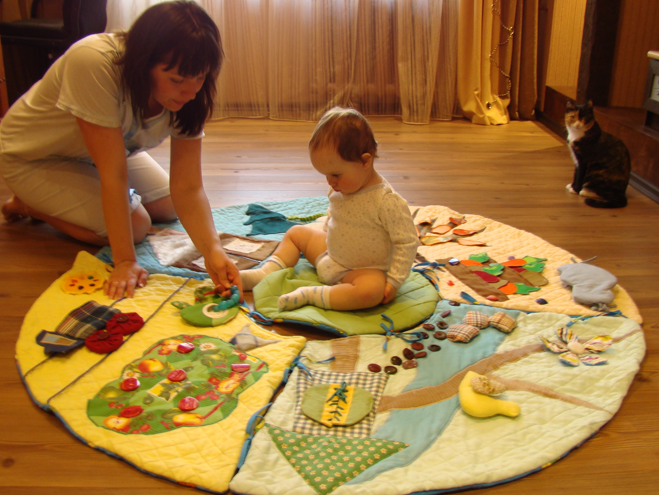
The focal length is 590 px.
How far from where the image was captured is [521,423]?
1159 millimetres

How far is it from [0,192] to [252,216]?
3.50 feet

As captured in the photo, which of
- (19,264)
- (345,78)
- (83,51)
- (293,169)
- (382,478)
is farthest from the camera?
(345,78)

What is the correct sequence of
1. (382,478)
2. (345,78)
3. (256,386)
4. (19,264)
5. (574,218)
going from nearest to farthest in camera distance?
1. (382,478)
2. (256,386)
3. (19,264)
4. (574,218)
5. (345,78)

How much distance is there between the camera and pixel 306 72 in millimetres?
3587

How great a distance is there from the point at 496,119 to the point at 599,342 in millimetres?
2402

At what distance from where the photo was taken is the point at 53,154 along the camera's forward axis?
5.95 ft

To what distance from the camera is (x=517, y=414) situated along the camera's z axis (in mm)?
1171

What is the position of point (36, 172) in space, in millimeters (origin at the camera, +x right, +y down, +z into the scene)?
(-901, -229, 1801)

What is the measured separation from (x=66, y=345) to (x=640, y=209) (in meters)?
2.08

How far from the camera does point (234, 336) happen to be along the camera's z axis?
55.3 inches

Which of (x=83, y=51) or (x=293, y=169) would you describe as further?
(x=293, y=169)

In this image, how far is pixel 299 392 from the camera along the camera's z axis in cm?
124

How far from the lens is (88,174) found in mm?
1844

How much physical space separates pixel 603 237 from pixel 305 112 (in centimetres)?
209

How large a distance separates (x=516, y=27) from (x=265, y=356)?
116 inches

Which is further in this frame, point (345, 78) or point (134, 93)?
point (345, 78)

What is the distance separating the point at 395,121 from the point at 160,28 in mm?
2474

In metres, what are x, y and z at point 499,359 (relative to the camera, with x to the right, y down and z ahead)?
(0.39, 0.26, 1.35)

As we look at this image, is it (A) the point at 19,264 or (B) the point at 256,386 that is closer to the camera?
(B) the point at 256,386

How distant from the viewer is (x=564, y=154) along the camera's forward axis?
9.86 ft

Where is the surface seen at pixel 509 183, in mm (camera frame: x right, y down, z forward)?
(785, -277, 2564)

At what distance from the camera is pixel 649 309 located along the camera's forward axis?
1.59 meters
